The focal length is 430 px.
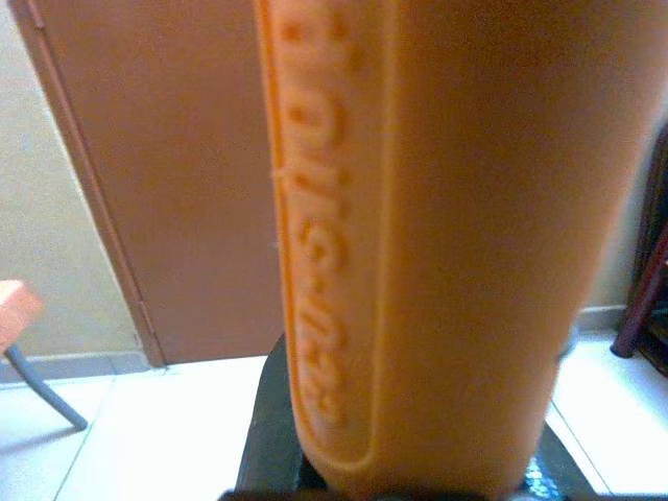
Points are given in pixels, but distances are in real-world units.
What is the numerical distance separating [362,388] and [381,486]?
0.060 feet

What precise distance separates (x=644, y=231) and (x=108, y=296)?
1.288 m

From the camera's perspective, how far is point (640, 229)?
3.199 ft

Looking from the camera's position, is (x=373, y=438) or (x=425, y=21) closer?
(x=425, y=21)

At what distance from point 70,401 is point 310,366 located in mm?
1245

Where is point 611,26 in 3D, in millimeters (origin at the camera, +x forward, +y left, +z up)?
(38, -25, 21)

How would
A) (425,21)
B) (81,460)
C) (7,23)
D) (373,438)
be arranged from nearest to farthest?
(425,21) < (373,438) < (7,23) < (81,460)

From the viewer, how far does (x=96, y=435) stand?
3.192 feet

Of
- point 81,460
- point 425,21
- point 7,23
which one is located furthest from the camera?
point 81,460

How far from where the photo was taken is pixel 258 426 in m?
0.074

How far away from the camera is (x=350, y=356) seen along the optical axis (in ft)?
0.197

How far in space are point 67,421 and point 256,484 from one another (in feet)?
3.929

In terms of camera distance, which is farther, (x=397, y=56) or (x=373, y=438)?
(x=373, y=438)

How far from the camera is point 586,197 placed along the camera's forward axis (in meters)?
0.046

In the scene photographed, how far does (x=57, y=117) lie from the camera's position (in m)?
0.810

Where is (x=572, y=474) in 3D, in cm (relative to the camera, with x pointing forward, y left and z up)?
(6.1, -3.4, -3.2)

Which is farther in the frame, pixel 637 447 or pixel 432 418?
pixel 637 447

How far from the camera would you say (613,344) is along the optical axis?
1133 mm

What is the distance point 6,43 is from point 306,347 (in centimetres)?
98.3

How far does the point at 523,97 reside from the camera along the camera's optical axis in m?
0.041

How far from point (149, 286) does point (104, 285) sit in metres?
0.111

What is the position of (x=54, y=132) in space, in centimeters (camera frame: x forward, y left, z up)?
(83.2, 56.1, 23.9)

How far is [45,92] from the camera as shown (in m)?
0.788
